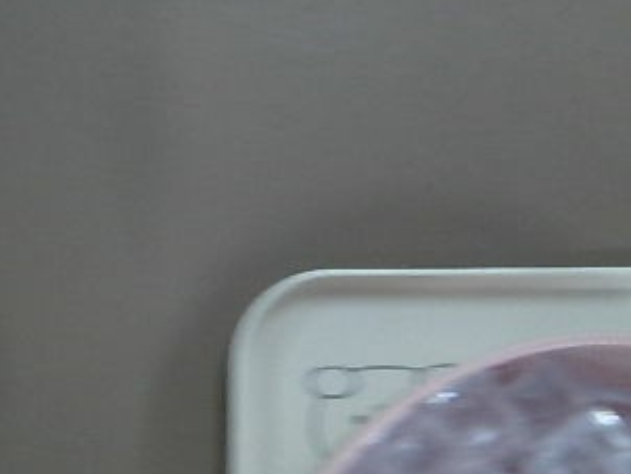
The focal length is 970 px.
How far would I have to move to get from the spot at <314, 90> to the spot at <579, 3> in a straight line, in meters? Straight line: 0.110 meters.
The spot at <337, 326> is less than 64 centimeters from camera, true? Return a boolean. true
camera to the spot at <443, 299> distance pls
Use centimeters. 37.2 centimeters from the camera.
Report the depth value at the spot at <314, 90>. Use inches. It's about 14.6 inches away.
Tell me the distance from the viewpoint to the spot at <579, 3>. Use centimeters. Looks like 39.1 centimeters.
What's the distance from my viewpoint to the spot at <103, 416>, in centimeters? About 34.7 centimeters.
